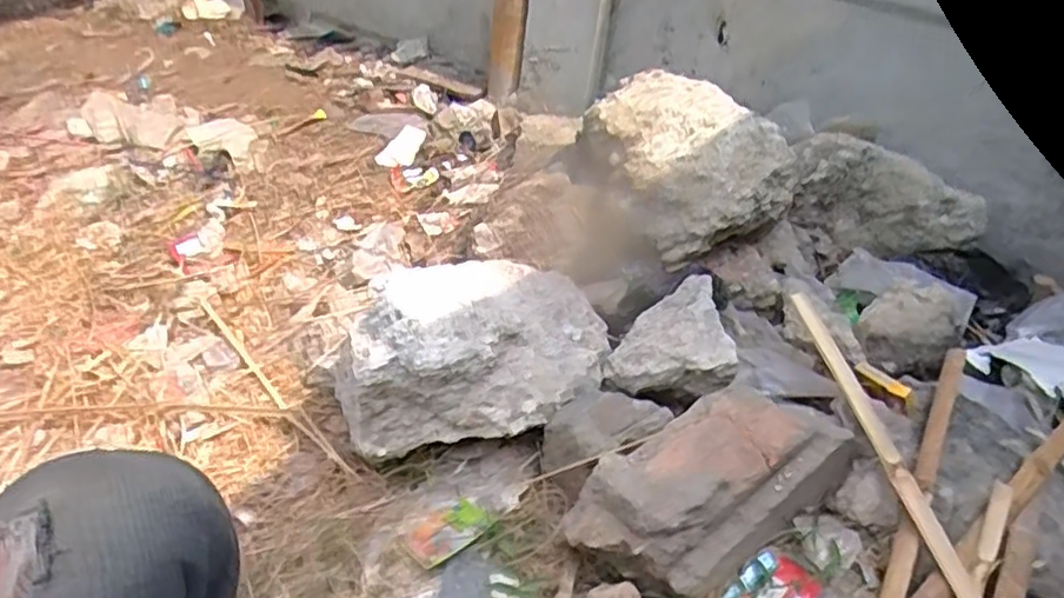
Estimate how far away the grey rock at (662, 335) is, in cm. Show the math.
Endpoints: (605, 363), (739, 362)
Real size ≈ 18.8 cm
Size in pixels = √((739 - 605)² + (363 - 362)²) = 134 px
Focal length ≈ 740 px
Distance = focal length · real size / size in pixels = 740 · 18.8 / 134 = 103.8 cm
